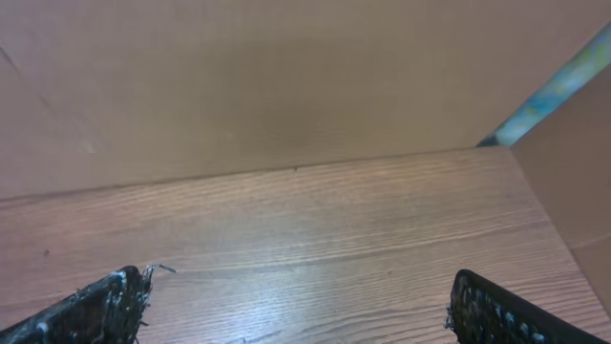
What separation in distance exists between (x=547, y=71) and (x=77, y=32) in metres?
0.585

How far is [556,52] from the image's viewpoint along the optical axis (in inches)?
16.19

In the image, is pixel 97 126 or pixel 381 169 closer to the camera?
pixel 97 126

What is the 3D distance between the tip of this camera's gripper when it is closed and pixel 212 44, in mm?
293

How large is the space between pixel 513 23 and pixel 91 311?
454 mm

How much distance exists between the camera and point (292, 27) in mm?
316

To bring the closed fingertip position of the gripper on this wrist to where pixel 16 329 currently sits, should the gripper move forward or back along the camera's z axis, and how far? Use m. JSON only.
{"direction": "back", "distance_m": 0.038}

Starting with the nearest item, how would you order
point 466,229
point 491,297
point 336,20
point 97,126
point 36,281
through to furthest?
point 491,297 → point 336,20 → point 97,126 → point 36,281 → point 466,229

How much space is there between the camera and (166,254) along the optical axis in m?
0.467

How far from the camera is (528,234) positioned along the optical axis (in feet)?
1.725

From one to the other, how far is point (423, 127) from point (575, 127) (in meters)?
0.237

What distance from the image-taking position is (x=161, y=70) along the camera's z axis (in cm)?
33.6

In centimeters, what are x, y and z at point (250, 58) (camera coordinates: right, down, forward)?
(-5.8, -12.4, 34.2)

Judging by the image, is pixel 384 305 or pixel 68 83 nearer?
pixel 68 83

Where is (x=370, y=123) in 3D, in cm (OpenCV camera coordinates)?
(10.7, -7.3, 48.4)

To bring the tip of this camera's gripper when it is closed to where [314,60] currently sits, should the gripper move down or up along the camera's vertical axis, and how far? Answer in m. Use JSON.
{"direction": "up", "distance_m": 0.162}

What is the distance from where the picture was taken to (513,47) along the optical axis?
0.389 meters

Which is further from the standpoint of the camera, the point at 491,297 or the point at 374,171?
the point at 374,171

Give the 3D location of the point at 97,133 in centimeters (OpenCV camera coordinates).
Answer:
(-26.9, -4.9, 40.3)

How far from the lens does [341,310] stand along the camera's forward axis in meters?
0.446

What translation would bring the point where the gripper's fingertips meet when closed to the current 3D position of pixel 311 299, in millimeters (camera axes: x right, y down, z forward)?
(13, 153, 356)

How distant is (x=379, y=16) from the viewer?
1.045ft

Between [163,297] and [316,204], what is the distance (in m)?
0.268

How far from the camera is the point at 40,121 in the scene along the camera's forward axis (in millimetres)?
369

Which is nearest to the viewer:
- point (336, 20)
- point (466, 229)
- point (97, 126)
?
point (336, 20)

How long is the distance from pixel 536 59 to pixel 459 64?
0.113 m

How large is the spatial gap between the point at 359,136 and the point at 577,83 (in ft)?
1.135
